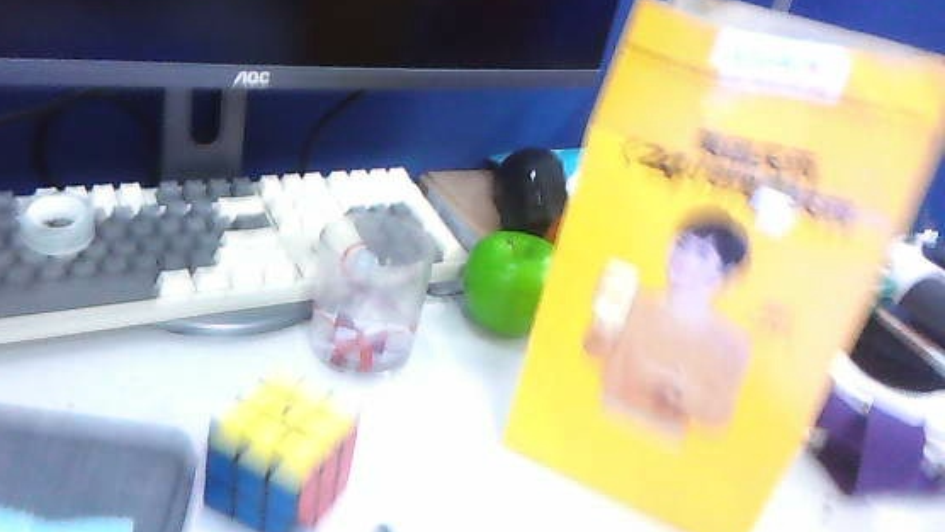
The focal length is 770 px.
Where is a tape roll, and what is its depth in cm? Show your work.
Location: (60, 220)
Edges: (56, 192), (56, 259)
Span in the image = 259 - 192 = 67 px
True span ≈ 4.7 cm
Distance from the camera = focal length * true span / span in the image = 770 * 4.7 / 67 = 54.0 cm
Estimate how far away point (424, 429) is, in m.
0.495
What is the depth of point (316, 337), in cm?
53.9
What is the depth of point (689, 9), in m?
0.375
